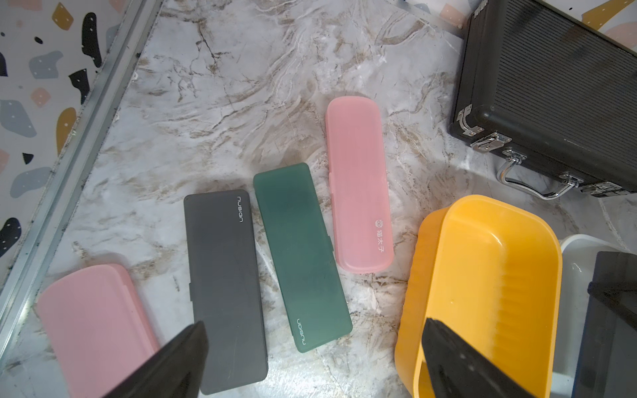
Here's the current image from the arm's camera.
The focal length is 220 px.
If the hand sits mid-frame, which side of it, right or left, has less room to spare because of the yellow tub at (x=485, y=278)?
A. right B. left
A. right
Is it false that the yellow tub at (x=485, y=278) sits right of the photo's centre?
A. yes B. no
B. no
